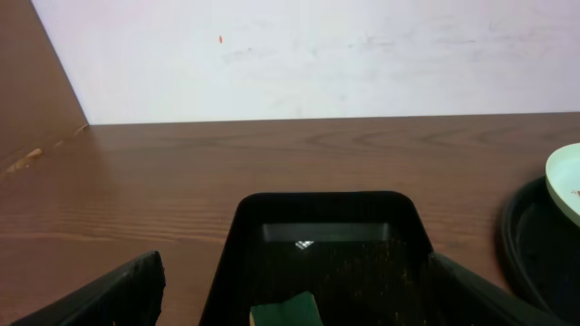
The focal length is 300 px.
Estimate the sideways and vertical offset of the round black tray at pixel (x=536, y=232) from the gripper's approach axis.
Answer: In the gripper frame, pointing the fingers straight at the round black tray at pixel (x=536, y=232) calls for a shift of 0.258 m right and 0.128 m down.
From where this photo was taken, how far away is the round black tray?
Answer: Approximately 0.307 m.
